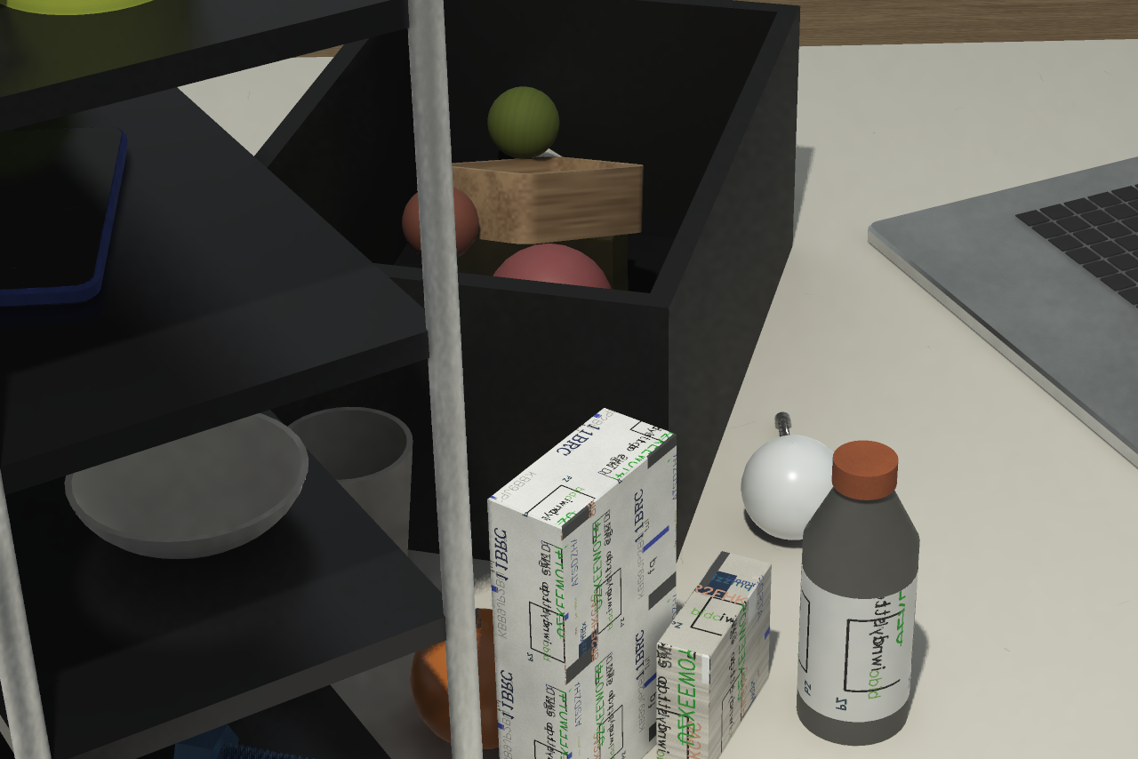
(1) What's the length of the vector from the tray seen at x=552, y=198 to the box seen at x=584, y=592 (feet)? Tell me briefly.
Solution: Just about 1.1 feet.
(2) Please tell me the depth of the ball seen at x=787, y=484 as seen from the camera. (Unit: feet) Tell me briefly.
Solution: About 4.2 feet.
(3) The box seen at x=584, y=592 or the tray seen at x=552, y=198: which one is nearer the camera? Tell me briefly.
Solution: The box is closer to the camera.
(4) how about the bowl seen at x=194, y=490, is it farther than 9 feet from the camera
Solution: Nope.
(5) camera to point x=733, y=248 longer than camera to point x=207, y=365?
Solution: Yep.
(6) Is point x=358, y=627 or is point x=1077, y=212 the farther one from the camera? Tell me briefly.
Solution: Point x=1077, y=212, it's more distant.
